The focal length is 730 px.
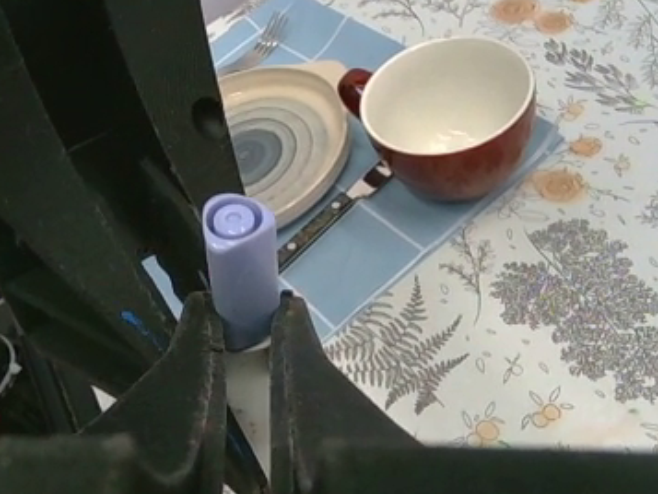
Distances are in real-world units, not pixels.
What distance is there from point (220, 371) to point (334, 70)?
1.732 feet

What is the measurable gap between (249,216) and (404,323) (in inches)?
14.56

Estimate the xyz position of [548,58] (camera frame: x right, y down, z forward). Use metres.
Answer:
(0.173, -0.151, 0.588)

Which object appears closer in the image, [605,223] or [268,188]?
[605,223]

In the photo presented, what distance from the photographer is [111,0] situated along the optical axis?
0.136 m

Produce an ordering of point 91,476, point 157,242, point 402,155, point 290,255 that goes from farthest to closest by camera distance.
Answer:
point 290,255 > point 402,155 > point 157,242 > point 91,476

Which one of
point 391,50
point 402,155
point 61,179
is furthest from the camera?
point 391,50

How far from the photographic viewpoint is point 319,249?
530mm

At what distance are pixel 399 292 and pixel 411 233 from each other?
0.048 metres

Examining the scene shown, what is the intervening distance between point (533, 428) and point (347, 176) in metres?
0.234

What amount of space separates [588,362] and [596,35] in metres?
0.287

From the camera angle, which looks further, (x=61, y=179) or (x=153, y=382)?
(x=61, y=179)

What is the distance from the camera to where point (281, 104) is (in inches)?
24.47

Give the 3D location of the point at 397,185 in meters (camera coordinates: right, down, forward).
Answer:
(0.050, -0.046, 0.547)

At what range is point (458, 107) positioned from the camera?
52.3cm

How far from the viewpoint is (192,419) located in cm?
8.4

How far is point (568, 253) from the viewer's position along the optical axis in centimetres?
47.8

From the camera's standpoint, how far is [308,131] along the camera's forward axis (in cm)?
59.0

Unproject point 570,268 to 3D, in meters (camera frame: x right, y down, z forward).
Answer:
(0.151, 0.013, 0.472)

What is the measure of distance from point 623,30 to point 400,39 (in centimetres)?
18.1

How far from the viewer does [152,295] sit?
0.149 metres

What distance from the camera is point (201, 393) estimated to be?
9.3 centimetres

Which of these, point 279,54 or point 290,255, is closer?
point 290,255
